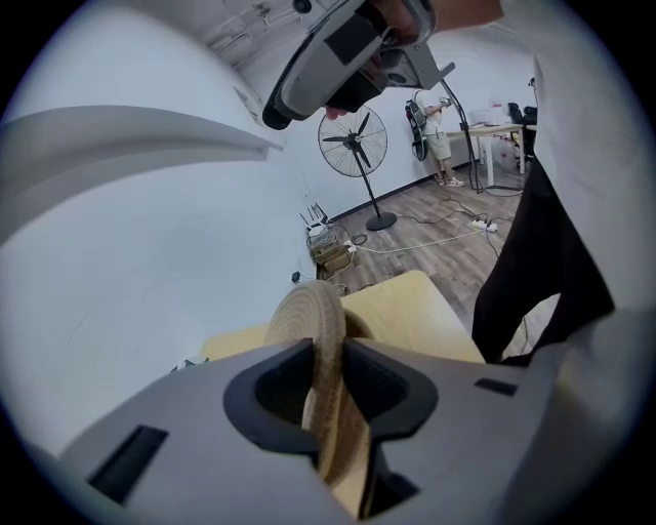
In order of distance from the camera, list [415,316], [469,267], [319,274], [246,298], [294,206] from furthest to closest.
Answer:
[294,206], [319,274], [469,267], [246,298], [415,316]

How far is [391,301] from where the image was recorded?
250 millimetres

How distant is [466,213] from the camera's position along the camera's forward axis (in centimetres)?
136.4

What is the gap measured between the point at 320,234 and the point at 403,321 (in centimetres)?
156.0

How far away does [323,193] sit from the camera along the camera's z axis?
97.67 inches

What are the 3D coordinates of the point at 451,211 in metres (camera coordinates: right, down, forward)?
(1.480, -0.607, 1.512)

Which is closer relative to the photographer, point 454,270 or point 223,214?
point 223,214

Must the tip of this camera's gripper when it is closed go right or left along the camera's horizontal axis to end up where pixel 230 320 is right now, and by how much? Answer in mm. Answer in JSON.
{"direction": "left", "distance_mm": 381}

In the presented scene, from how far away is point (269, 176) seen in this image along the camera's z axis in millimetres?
1490

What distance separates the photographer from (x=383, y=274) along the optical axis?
1.349 metres

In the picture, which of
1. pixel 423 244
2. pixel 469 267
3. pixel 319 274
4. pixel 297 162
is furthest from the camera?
pixel 297 162

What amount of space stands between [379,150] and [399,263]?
1307 millimetres

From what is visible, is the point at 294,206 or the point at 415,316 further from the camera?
the point at 294,206

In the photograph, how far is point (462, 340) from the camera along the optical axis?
0.499 feet

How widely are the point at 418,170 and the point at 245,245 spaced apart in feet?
9.898

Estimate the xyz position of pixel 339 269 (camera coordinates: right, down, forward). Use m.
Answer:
(0.134, 0.075, 1.692)

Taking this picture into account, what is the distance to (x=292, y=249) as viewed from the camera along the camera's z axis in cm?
133.5

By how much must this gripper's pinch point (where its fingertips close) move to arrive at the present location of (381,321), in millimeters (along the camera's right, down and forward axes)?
(79, 41, 121)

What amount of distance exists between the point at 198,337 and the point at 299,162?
8.500 feet

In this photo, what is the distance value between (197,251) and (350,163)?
1653 millimetres

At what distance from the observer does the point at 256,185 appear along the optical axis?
3.814ft

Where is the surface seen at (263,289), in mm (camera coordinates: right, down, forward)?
(-340, 146, 785)

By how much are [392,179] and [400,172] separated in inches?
7.92

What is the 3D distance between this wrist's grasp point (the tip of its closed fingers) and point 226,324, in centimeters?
56.8

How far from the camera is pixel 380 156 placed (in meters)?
1.537

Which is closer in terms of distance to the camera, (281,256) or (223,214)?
(223,214)

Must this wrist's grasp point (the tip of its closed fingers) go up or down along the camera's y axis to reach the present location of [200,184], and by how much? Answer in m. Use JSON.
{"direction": "up", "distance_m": 0.442}
